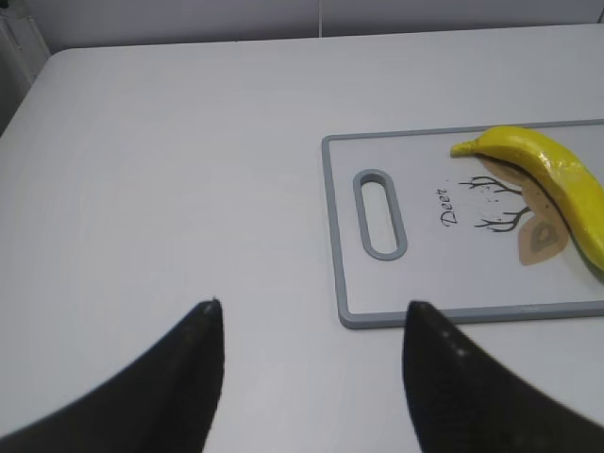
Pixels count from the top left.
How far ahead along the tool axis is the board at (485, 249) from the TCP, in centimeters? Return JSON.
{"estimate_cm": 27.3}
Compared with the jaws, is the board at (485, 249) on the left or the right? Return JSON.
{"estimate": "right"}
